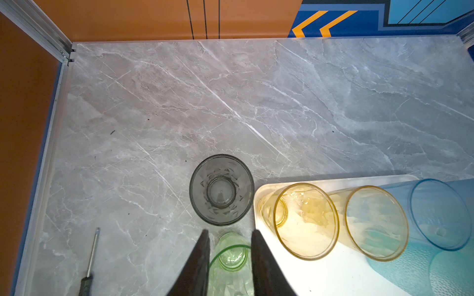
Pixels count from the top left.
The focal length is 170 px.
what is distance of the tray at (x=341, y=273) to the camera
(A) 19 cm (B) 32 cm (C) 54 cm (D) 11 cm
(B)
Sideways distance, fingertips to the tray?
(A) right 21 cm (B) left 21 cm
(A)
To get the tray straight ahead of the gripper, up or down in its camera view?
(A) down (B) up
(A)
